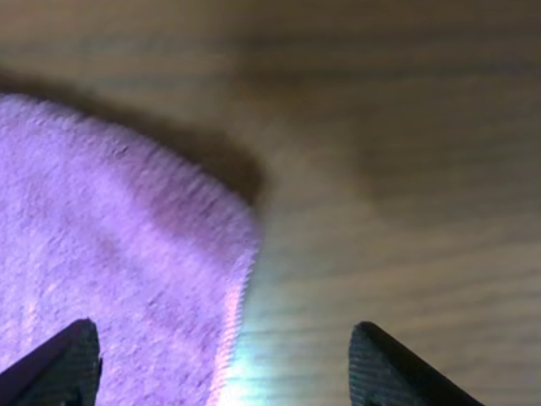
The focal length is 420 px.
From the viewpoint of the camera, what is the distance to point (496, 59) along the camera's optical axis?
119mm

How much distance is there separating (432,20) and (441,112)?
24 mm

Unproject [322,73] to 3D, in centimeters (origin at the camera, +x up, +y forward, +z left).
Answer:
(3.6, 11.9, -1.4)

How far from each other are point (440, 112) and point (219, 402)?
116 mm

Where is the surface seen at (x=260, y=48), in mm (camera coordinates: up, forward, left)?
(43, 117, 3)

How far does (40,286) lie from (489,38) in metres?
0.149

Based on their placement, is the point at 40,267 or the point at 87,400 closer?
the point at 87,400

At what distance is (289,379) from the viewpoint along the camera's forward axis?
143 millimetres

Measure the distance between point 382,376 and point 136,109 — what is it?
9.3 centimetres

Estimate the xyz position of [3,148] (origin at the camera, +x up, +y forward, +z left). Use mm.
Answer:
(16, 111, 76)

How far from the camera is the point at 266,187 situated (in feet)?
0.415

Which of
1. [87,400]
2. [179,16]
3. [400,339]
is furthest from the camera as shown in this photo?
[400,339]

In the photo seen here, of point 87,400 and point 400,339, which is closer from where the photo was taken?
point 87,400

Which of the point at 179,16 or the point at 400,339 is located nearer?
the point at 179,16

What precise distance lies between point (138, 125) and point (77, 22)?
1.31 inches

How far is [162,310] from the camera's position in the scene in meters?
0.127

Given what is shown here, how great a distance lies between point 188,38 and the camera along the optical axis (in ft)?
0.379

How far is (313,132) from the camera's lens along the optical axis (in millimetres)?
123

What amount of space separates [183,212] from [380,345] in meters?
0.066

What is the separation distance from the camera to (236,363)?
0.141 meters

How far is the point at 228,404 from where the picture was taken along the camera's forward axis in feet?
0.476

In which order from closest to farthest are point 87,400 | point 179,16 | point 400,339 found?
point 87,400 < point 179,16 < point 400,339

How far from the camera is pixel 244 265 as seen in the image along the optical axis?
0.427 feet
